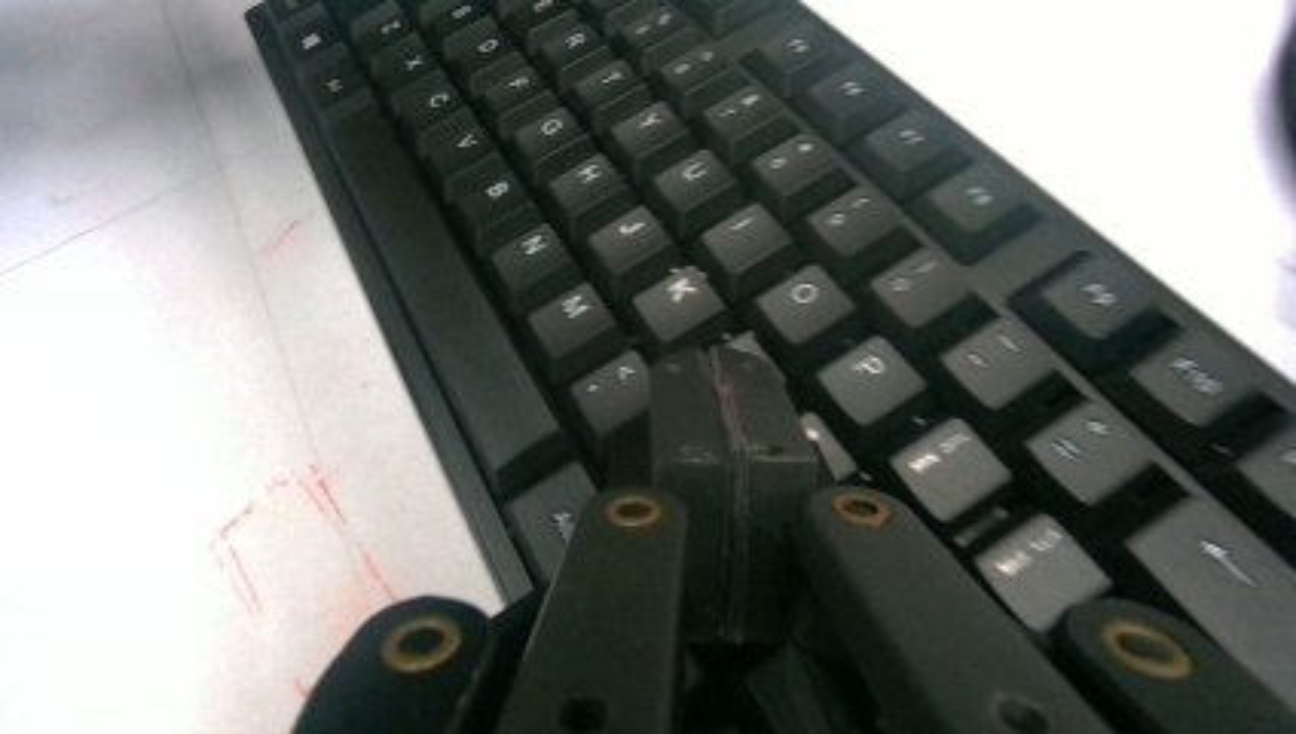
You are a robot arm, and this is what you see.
Prompt: is the space bar thinner than 3.5 centimeters across
Response: yes

